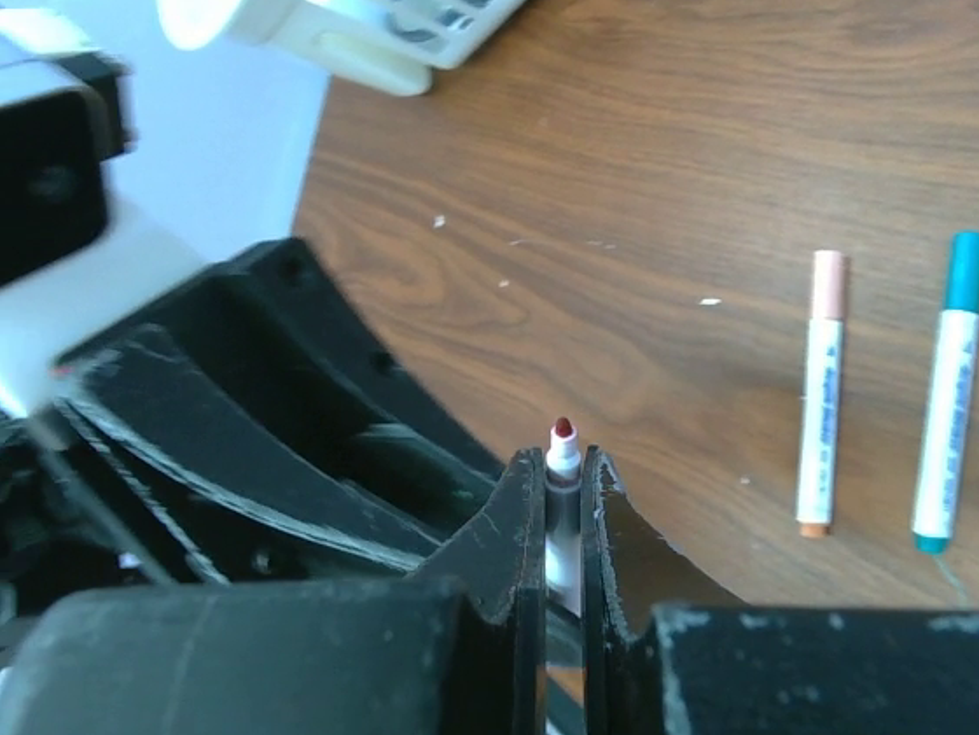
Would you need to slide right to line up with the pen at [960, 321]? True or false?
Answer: true
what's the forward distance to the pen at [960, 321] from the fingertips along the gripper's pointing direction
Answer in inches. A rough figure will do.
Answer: 4
